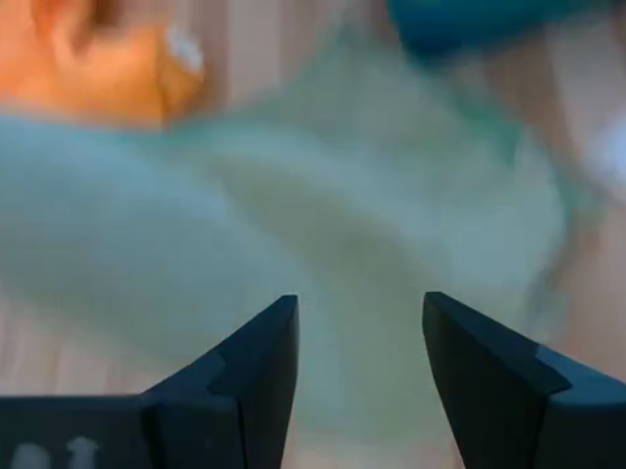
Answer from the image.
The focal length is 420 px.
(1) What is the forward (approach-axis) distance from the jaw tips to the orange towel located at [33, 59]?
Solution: 0.312 m
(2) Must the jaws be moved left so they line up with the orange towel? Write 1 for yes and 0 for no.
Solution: 1
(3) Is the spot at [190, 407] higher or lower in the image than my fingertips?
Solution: lower
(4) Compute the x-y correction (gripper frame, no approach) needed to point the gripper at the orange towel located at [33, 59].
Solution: left by 0.270 m and up by 0.079 m
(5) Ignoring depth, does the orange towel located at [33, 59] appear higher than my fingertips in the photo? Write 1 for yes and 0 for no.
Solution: 1
